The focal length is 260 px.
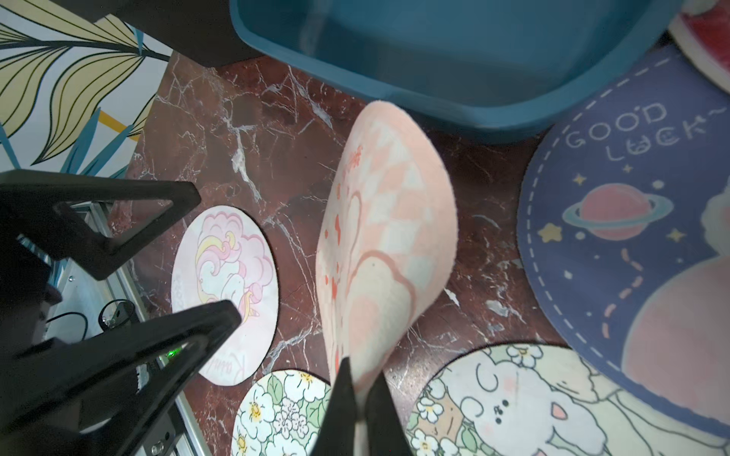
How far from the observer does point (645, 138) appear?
13.2 centimetres

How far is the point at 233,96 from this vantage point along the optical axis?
293mm

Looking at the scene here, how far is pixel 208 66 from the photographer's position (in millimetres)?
301

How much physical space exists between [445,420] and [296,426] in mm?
130

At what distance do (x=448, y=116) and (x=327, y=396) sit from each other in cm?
21.2

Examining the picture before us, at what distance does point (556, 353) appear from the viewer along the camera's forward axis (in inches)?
5.66

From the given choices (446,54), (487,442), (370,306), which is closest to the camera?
(370,306)

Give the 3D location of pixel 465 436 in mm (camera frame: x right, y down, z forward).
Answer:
(68, 126, 163)

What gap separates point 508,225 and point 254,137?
0.248 meters

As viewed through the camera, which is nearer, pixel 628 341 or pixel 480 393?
pixel 628 341

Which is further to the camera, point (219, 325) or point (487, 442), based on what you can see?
point (487, 442)

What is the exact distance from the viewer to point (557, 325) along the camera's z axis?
0.144 m

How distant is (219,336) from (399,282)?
7.4 centimetres

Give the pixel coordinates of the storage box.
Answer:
(434, 95)

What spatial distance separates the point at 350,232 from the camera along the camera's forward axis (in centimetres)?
10.8

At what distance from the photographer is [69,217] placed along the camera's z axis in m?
0.137

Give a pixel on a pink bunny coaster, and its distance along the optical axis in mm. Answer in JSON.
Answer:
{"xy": [389, 236], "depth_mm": 84}

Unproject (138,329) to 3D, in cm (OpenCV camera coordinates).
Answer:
(-7.0, 3.1, 8.1)

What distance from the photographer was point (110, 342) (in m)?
0.076
